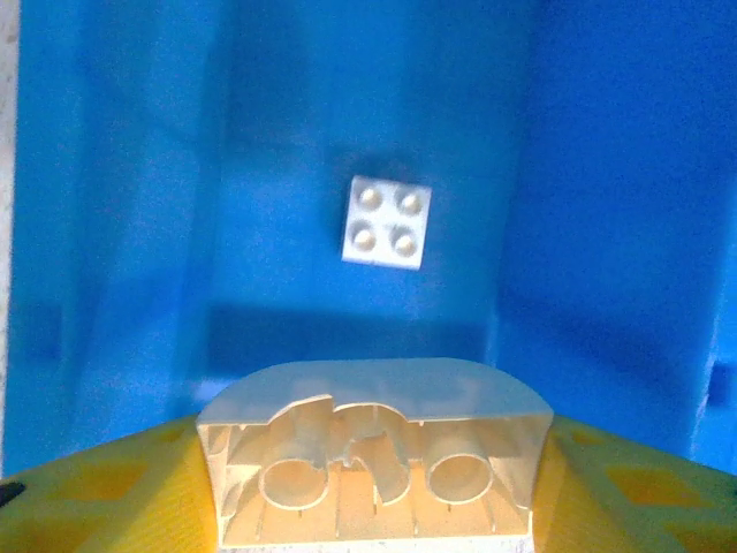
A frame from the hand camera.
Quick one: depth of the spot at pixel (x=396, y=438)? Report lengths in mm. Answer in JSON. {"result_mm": 78}
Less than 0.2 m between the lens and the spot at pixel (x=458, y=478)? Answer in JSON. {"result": true}
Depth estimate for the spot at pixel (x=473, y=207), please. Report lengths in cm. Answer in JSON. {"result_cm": 19.9}
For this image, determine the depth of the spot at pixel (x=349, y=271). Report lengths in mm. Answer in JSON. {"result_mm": 195}
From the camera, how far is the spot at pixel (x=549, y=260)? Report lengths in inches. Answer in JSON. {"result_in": 6.8}
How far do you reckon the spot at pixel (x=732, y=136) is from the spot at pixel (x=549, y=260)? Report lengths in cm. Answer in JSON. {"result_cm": 7.6}
